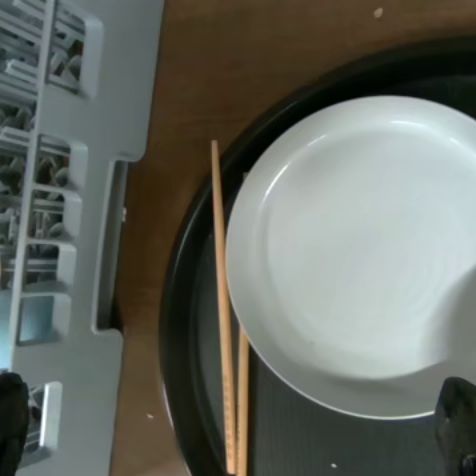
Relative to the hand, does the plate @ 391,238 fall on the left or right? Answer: Right.
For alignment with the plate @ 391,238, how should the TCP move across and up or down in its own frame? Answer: 9.7 centimetres right, then 3.7 centimetres down.
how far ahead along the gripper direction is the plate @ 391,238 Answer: About 16.7 centimetres.
